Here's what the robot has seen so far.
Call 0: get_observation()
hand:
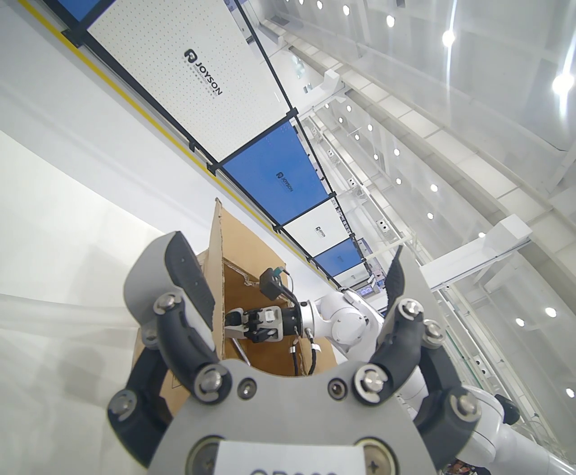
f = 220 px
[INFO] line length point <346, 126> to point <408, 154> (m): 3.44
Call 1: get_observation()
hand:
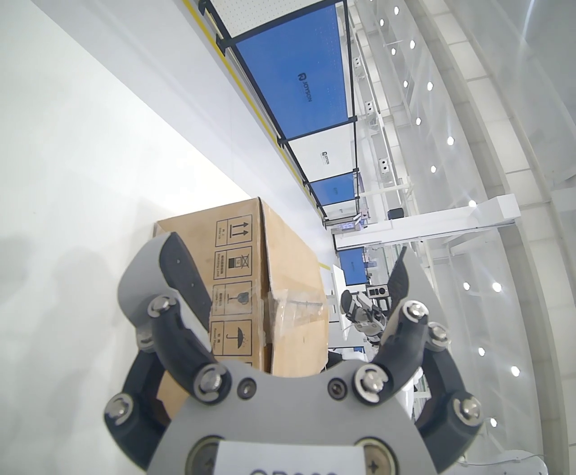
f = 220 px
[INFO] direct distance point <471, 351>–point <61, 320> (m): 9.63
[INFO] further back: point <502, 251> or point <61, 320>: point <502, 251>
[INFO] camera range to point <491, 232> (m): 6.41
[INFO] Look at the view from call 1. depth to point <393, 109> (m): 8.20
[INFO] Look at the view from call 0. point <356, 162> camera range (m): 9.85
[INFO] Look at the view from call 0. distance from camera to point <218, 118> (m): 2.06
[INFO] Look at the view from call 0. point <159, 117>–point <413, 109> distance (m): 9.48
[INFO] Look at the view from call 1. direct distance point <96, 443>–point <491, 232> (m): 8.90
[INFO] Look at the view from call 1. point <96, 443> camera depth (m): 0.18
